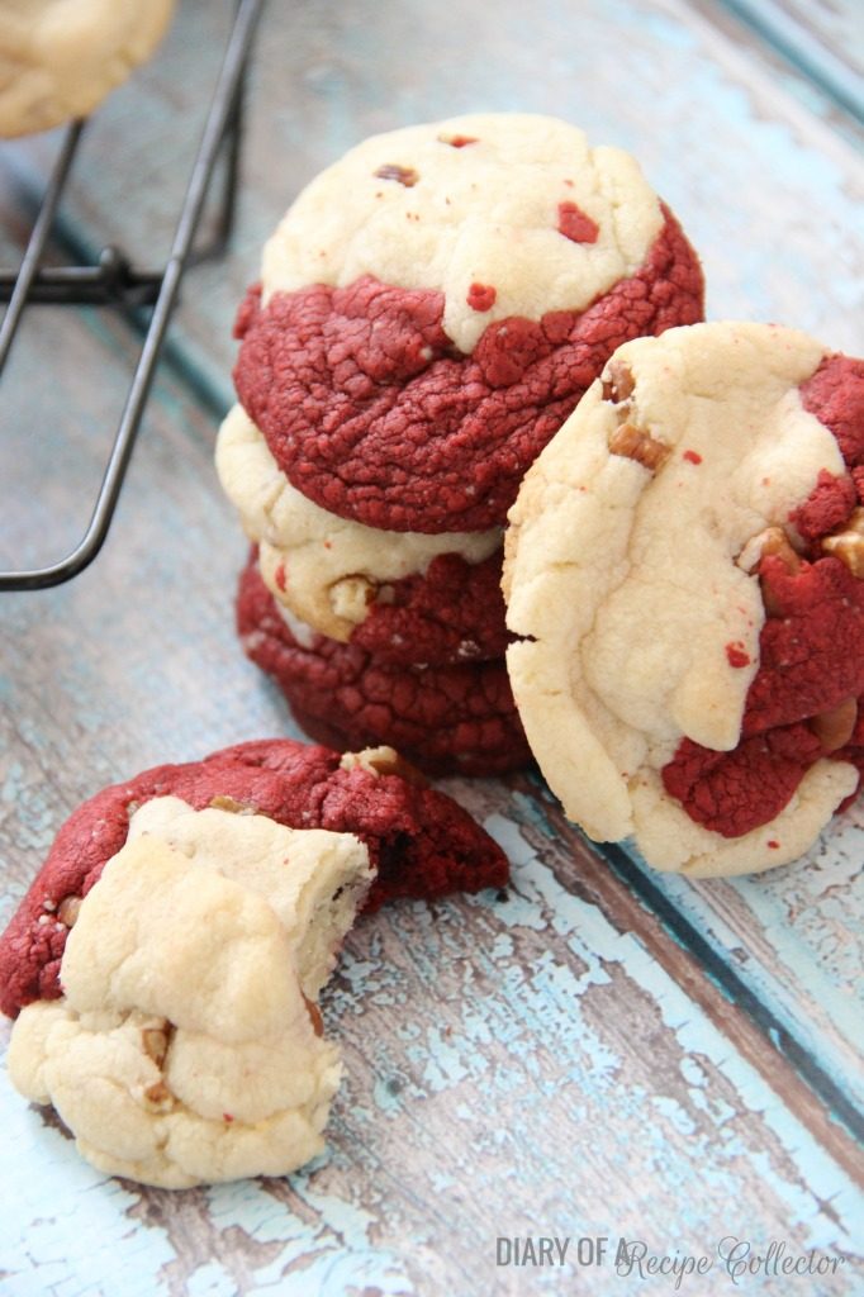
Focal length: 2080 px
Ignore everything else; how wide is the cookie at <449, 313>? 70 mm
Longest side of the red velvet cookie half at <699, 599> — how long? 79 mm
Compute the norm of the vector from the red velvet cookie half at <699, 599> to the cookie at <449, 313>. 57 mm
